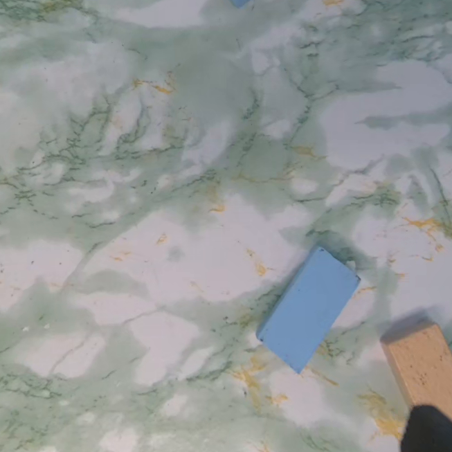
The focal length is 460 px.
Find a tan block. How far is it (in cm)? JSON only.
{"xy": [428, 381], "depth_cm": 24.6}
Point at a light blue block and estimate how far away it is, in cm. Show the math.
Position in the image: (307, 307)
Edges: (277, 355), (340, 261)
Size in the image = sqrt((340 - 277)^2 + (355 - 261)^2) = 113 px
Actual size ≈ 6.0 cm
Distance from the camera = focal length * actual size / size in the image = 460 * 6.0 / 113 = 24.4 cm
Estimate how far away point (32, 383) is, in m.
0.276
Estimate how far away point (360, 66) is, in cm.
29.4
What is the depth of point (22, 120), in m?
0.307
